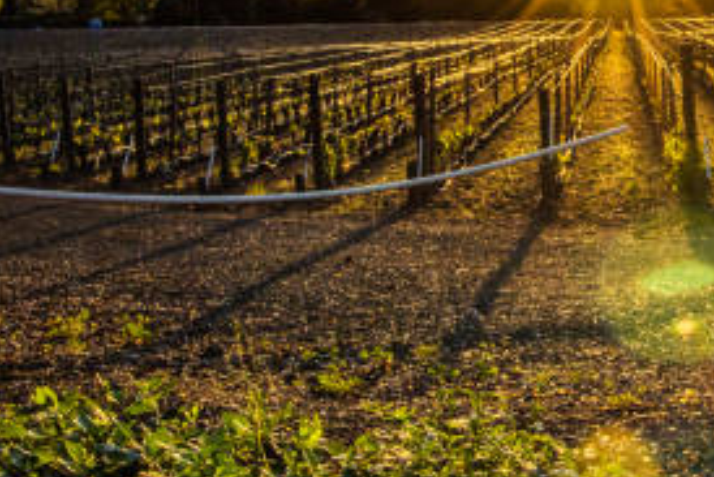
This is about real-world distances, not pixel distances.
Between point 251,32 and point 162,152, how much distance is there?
3385 centimetres

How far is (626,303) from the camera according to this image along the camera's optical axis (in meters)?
7.60

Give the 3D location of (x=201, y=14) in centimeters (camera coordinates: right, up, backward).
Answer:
(-1042, 1539, -6889)

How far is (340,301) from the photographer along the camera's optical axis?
809 cm

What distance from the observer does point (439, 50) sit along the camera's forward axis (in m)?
34.7

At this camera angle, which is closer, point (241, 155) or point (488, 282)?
point (488, 282)

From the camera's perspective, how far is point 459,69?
90.3 ft

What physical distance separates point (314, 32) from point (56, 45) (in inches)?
519

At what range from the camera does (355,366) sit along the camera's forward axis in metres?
6.36

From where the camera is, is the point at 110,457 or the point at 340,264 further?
the point at 340,264

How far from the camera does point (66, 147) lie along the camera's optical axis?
59.0 feet

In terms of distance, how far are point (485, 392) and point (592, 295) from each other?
266cm

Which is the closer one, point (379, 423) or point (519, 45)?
point (379, 423)

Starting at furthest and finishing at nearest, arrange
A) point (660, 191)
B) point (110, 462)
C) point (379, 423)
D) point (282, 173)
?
point (282, 173) → point (660, 191) → point (379, 423) → point (110, 462)

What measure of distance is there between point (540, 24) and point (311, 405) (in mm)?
67528

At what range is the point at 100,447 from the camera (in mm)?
2892

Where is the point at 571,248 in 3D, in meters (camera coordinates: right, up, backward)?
(2.27, -0.11, -10.15)

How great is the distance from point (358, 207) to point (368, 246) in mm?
2898

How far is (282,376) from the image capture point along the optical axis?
6.23 meters

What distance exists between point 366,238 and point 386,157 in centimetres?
772

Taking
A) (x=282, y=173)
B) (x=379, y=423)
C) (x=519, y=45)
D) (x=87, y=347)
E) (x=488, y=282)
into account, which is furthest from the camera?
(x=519, y=45)

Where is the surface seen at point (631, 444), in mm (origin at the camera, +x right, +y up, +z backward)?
(1295, -973, -4516)

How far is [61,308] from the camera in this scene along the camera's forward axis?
8.24 meters
